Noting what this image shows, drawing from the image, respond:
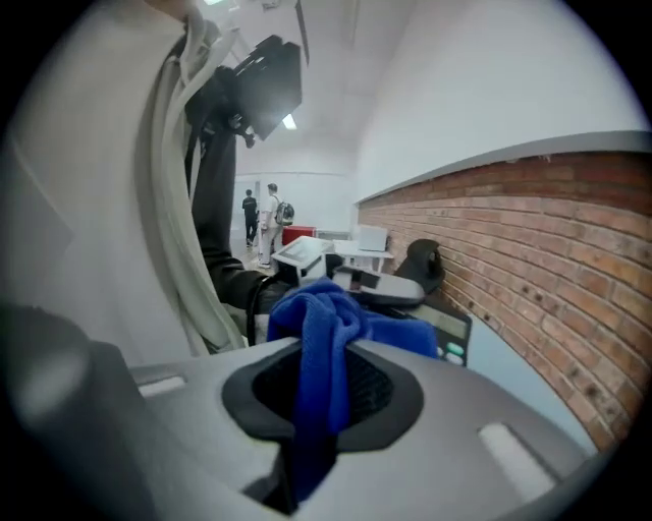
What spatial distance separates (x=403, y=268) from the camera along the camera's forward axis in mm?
1034

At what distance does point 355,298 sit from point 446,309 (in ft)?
0.362

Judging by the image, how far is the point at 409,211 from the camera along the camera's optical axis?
4.104 feet

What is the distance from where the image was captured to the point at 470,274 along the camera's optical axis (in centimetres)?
58.9

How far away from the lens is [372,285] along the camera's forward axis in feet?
0.521

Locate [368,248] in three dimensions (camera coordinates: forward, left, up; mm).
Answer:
(1682, -464, 137)

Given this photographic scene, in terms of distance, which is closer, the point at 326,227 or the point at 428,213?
the point at 428,213

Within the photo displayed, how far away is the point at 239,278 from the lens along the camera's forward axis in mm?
203

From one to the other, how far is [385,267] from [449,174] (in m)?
1.157

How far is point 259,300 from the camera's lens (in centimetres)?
17.8

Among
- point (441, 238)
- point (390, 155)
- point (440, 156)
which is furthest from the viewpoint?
point (390, 155)

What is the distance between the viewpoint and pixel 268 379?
0.061m

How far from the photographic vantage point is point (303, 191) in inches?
146.16

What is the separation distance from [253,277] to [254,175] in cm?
466.2

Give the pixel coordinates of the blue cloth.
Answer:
(336,305)

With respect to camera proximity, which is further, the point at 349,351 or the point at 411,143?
the point at 411,143

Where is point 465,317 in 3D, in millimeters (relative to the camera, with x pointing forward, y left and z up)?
(136, -158, -65)

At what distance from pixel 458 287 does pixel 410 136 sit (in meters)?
1.118
